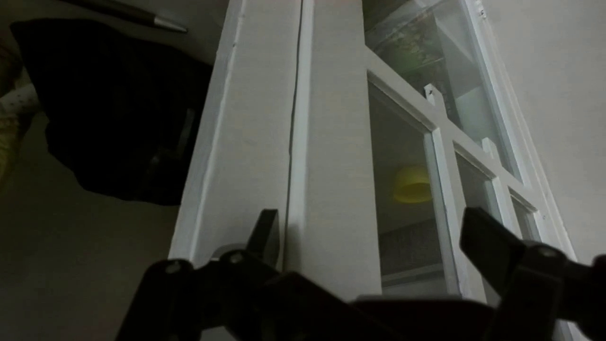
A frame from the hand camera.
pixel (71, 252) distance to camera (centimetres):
46.7
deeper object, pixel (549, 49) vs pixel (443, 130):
pixel (549, 49)
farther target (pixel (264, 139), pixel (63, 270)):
pixel (63, 270)
